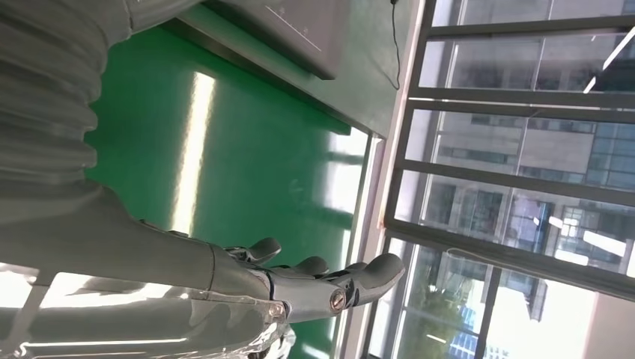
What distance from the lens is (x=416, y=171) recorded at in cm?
280.9

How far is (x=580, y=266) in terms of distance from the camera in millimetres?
2171

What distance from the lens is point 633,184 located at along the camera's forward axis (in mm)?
2081

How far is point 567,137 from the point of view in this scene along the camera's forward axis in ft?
7.50

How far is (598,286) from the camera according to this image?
2.12 m
